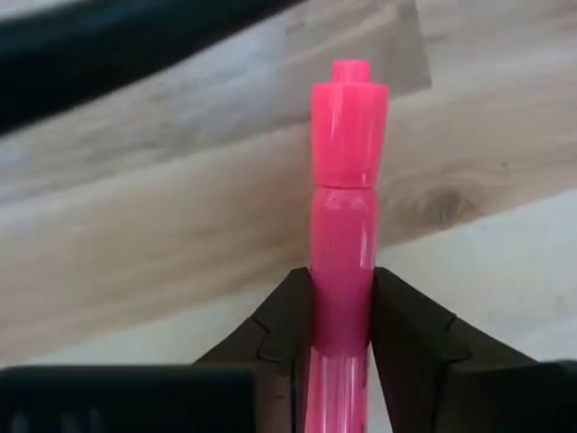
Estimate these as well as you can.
How much distance lies between the pink marker located at 341,229 and the spot at pixel 189,231, point to point?
4.9 centimeters
Of the pink marker located at 341,229 and the spot at pixel 411,125, which one is farther from the camera?
the spot at pixel 411,125
So how far away from us is the spot at pixel 189,231 in this picture?
11.6 centimeters
Give me the range from the camera to the spot at pixel 543,298.
12.7 centimeters
